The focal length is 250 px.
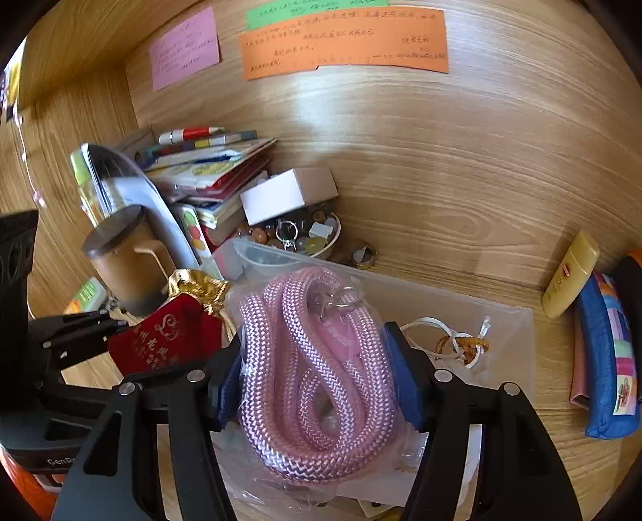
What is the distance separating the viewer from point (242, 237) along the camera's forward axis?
9.72 inches

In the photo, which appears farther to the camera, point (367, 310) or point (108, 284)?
point (108, 284)

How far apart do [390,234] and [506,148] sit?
162 millimetres

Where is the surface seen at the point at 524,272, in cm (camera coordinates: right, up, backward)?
(24.4, -0.7, -21.7)

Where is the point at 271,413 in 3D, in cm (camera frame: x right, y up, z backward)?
(-1.7, -5.5, -8.0)

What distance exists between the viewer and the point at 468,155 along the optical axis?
0.589 ft

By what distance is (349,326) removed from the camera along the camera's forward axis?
4.49 inches

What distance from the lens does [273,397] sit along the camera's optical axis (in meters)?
0.09

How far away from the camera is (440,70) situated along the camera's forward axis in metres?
0.14

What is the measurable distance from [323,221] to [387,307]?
0.11 metres

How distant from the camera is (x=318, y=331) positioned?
112 mm

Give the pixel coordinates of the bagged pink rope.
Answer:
(317, 373)

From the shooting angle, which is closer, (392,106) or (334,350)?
(334,350)

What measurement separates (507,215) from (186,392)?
0.28 metres

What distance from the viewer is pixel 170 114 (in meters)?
0.27

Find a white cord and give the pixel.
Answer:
[437,333]

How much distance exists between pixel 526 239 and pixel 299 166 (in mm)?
267

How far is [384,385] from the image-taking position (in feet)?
0.29

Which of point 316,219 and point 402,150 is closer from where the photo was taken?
point 402,150
